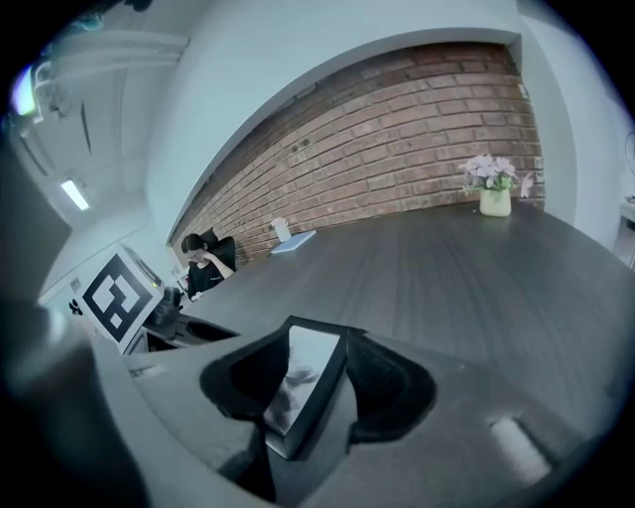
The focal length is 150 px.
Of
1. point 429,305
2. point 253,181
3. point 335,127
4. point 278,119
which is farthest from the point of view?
point 253,181

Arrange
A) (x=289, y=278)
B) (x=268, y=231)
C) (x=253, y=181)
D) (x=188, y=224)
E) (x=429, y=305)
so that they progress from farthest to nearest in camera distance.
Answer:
(x=188, y=224)
(x=268, y=231)
(x=253, y=181)
(x=289, y=278)
(x=429, y=305)

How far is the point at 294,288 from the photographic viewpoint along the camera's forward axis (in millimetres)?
342

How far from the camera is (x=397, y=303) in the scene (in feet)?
0.662

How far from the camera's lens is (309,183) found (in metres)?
0.738

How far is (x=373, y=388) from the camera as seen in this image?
62 mm

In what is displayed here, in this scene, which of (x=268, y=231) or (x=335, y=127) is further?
(x=268, y=231)

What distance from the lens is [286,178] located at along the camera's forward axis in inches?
30.76

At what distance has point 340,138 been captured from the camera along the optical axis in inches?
22.28

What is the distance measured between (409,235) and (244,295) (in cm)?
49.4

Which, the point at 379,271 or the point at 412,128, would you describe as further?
the point at 412,128

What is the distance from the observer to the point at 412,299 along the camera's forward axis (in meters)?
0.197

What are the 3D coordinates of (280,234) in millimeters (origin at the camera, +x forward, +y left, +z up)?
(829, 213, 109)

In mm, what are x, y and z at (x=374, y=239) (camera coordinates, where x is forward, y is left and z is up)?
(440, -173, 44)

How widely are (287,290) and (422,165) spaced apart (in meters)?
0.672

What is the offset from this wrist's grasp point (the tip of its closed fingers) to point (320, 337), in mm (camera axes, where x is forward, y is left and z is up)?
(84, -11, -63)

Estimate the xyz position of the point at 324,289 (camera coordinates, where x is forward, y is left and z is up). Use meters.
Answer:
(0.300, -0.014, -0.072)

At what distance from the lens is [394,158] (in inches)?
20.24

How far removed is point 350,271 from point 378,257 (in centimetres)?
7.7

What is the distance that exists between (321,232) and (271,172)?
1.602ft

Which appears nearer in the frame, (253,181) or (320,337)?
(320,337)

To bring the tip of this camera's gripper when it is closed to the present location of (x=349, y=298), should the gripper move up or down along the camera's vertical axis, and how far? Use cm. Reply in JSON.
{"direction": "down", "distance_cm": 2.4}

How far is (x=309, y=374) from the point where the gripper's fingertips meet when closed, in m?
0.091

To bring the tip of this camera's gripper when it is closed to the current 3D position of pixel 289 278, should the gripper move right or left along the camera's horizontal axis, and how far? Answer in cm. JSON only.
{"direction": "left", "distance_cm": 7.0}

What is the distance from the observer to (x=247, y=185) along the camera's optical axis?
0.932 meters

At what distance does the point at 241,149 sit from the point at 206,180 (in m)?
0.532

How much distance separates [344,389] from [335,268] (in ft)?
0.861
